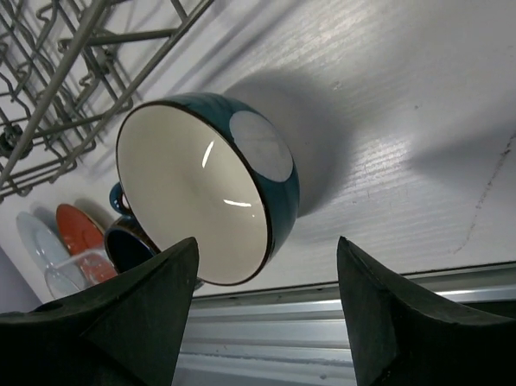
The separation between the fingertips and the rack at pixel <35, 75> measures 306 millimeters.
